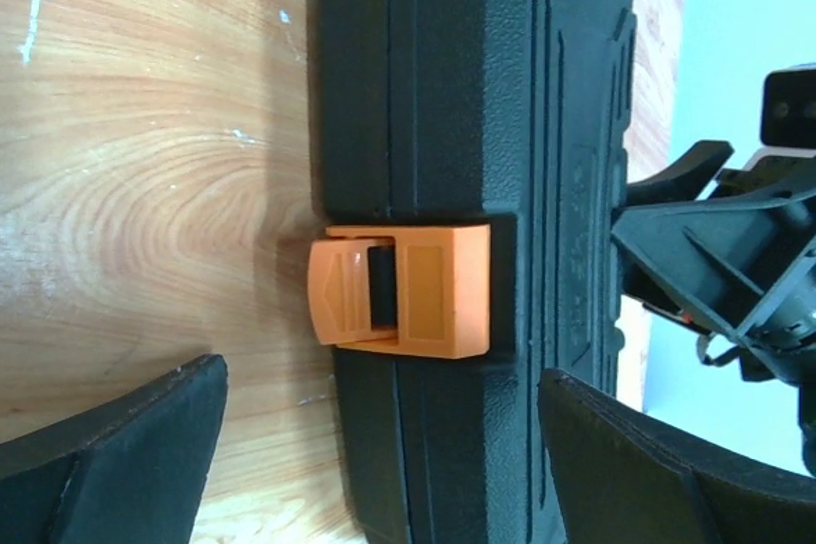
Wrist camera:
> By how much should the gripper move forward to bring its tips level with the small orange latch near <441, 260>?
2.3 cm
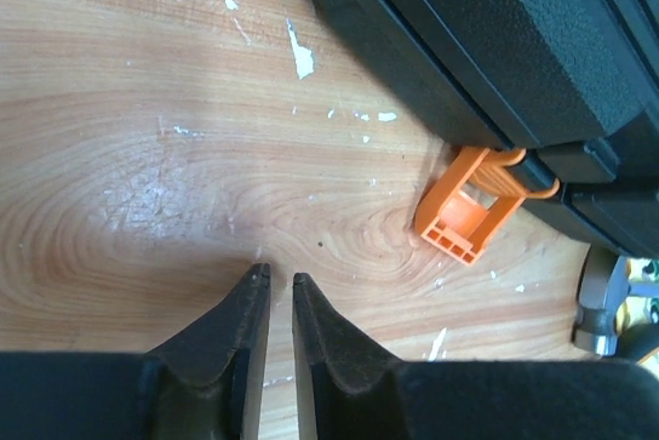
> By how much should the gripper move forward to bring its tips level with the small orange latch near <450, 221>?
4.5 cm
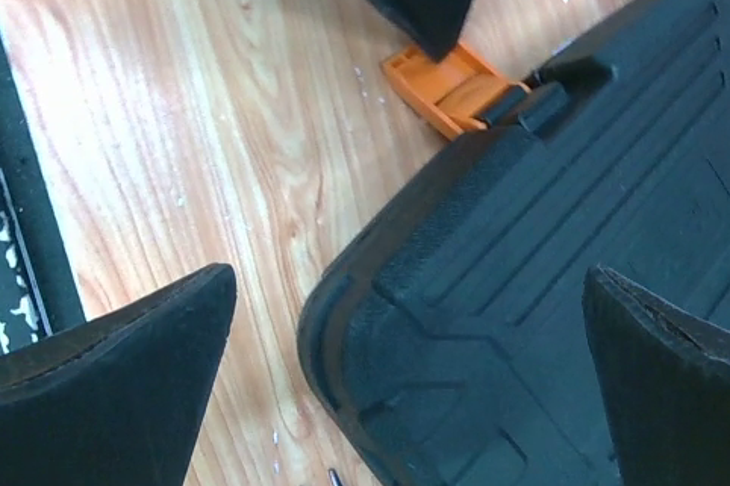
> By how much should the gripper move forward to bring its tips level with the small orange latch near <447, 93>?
11.4 cm
